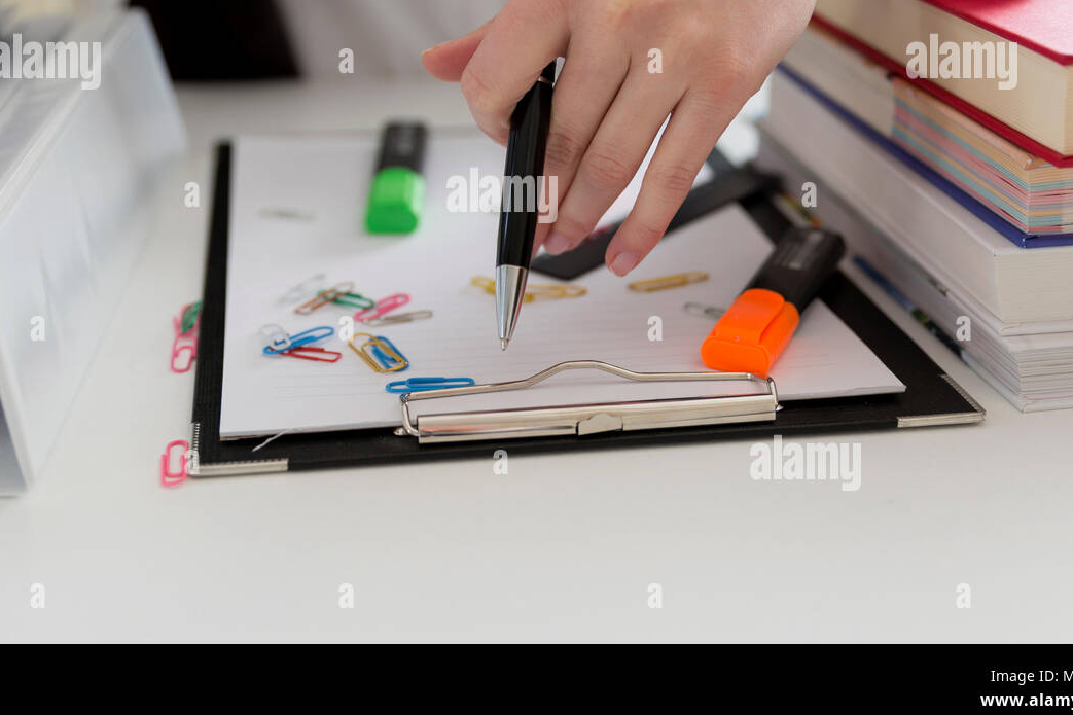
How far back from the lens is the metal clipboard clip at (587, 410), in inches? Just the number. 16.4
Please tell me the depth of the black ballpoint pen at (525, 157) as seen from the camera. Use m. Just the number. 0.440
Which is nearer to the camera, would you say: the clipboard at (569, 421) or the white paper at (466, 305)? clipboard
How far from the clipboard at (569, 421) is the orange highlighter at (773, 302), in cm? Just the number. 8.3
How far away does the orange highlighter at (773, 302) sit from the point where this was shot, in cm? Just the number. 45.8
